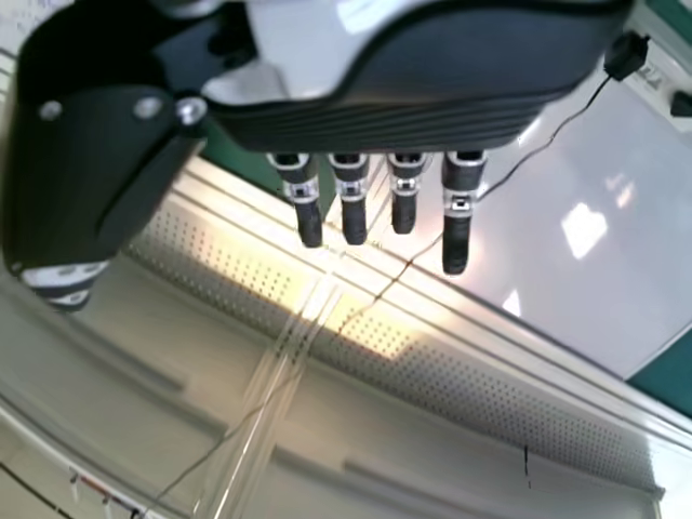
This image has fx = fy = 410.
* **camera range to pixel (x=391, y=502) (millimeters):** 707
* **dist pixel (x=391, y=502) to pixel (x=381, y=203) (millimeters):** 563
* **farther one between pixel (x=381, y=203) and pixel (x=649, y=471):** pixel (x=649, y=471)
* **closer to camera (pixel (x=302, y=386) vs pixel (x=650, y=262)):** pixel (x=650, y=262)
* **pixel (x=442, y=296) depth (from camera) (millimeters):** 746
* **camera depth of pixel (x=97, y=438) (millimeters):** 583
